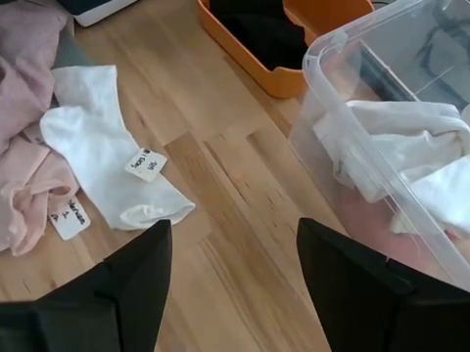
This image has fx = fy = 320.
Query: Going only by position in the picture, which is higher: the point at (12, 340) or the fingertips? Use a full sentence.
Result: In the picture, the fingertips appear higher than the point at (12, 340).
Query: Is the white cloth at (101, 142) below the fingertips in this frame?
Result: No.
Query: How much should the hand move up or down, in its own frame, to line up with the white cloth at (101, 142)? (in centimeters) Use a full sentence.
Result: The TCP, moving up or down in gripper coordinates to center on the white cloth at (101, 142), needs to go 3.4 cm down.
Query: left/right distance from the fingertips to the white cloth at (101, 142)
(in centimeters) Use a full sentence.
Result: Taken left-right from the claw, the white cloth at (101, 142) is located 13.6 cm to the left.
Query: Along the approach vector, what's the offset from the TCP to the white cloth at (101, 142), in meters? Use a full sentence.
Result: Along where the gripper points, the separation between its tips and the white cloth at (101, 142) is 0.259 m.
